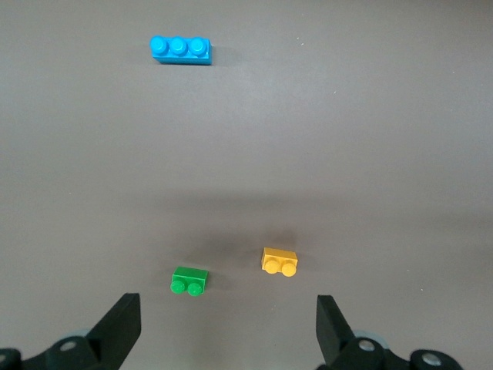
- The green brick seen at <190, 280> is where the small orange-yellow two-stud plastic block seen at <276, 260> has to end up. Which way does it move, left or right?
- left
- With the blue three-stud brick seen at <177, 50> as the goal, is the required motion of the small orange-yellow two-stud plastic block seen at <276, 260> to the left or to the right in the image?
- left
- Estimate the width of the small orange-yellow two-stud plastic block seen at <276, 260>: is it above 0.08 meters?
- no
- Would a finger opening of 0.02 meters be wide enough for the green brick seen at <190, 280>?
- no
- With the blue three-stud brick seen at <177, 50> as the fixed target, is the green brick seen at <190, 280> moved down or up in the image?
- up
